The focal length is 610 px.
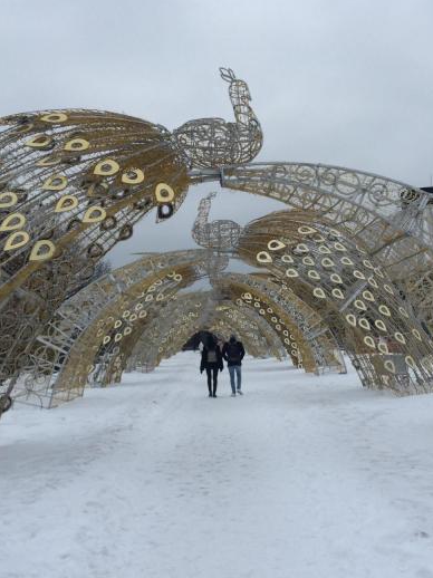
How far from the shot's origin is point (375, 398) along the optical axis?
15.3 metres

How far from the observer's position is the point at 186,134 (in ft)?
29.9

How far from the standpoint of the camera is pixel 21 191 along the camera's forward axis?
8310mm

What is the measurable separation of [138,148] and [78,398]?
1143 cm

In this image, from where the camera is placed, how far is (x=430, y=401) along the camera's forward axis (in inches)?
541

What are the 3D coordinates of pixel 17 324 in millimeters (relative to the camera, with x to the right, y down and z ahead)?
(-2971, 513, 9291)

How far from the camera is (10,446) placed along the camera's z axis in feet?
32.4

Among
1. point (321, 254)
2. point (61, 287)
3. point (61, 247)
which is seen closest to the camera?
point (61, 247)

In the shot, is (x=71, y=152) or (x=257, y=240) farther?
(x=257, y=240)

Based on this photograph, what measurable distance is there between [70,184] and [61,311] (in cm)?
1180

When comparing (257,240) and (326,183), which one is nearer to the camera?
(326,183)

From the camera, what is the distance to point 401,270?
12725 millimetres

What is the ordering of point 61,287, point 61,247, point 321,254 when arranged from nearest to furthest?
point 61,247 < point 61,287 < point 321,254

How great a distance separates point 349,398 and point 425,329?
3.63 m

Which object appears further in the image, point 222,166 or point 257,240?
point 257,240

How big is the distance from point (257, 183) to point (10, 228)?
4.63m

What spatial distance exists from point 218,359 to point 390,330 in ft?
17.0

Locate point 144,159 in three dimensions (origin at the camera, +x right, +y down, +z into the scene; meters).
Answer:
(-1.07, -1.94, 8.99)

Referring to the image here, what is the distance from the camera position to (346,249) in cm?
1468

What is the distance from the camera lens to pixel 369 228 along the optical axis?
11448 mm

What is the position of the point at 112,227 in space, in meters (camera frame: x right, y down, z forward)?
(-1.55, -0.93, 9.10)

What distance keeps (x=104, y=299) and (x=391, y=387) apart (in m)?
9.73

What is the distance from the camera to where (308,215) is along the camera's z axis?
1505 cm
